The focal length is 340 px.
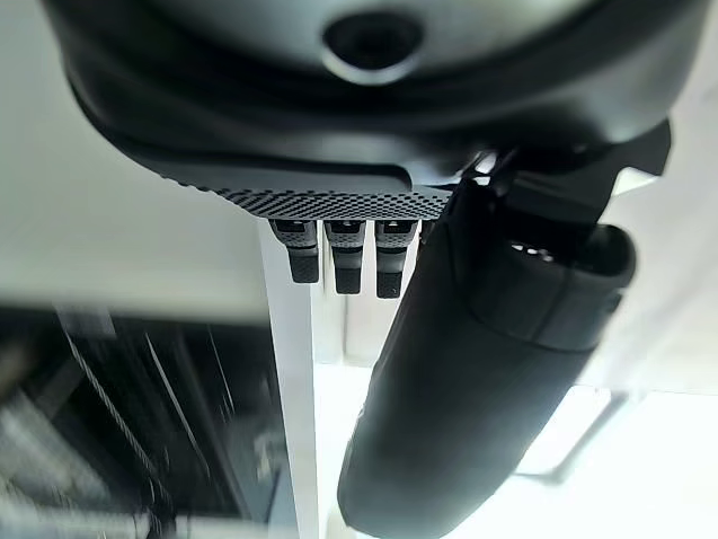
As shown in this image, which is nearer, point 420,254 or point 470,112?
point 470,112

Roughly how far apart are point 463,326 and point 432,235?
19 mm

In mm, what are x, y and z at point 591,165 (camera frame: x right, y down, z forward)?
(36, -16, 52)

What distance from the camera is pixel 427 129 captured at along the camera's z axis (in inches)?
2.14

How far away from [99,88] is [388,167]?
46mm

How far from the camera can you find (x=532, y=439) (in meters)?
0.066

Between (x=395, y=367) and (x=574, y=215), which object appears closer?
(x=574, y=215)

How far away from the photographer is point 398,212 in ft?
0.295

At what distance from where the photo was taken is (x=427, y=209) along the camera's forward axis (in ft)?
0.277

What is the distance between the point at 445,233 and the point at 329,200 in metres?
0.031

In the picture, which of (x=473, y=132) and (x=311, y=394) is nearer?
(x=473, y=132)

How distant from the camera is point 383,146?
0.192 ft

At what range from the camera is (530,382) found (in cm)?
5.9

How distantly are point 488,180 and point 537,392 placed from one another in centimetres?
3.9

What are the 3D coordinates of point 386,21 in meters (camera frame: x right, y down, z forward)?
(0.004, -0.032, 0.046)

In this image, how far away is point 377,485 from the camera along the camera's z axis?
85 mm

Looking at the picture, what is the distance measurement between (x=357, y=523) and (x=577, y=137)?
10.8cm

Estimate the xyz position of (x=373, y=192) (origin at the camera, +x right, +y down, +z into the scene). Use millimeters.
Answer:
(3, -17, 75)

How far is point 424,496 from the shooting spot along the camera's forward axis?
78 mm

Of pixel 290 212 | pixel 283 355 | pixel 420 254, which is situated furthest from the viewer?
pixel 283 355

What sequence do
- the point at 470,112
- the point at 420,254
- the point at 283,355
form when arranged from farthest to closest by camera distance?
the point at 283,355
the point at 420,254
the point at 470,112

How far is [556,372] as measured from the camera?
0.058 meters

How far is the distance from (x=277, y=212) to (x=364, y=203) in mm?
28
